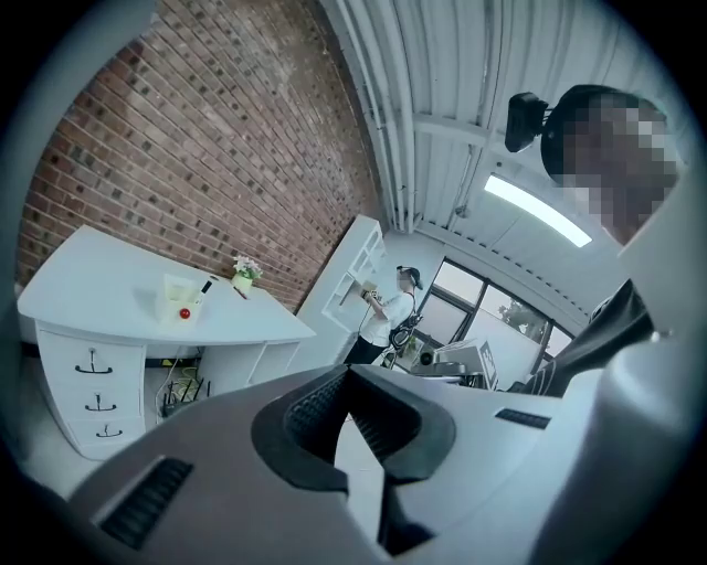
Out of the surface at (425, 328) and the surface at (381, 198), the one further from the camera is the surface at (425, 328).
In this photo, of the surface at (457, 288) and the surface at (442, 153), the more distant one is the surface at (457, 288).
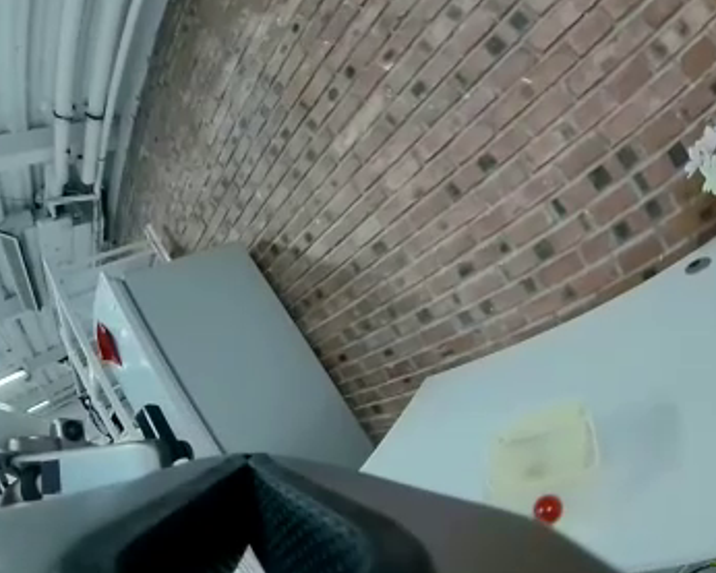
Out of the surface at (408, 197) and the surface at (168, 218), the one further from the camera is the surface at (168, 218).
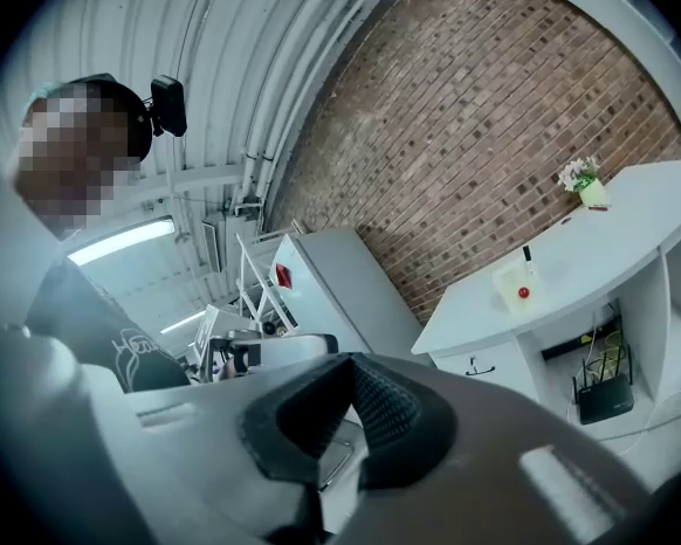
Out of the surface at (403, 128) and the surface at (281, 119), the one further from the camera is the surface at (281, 119).
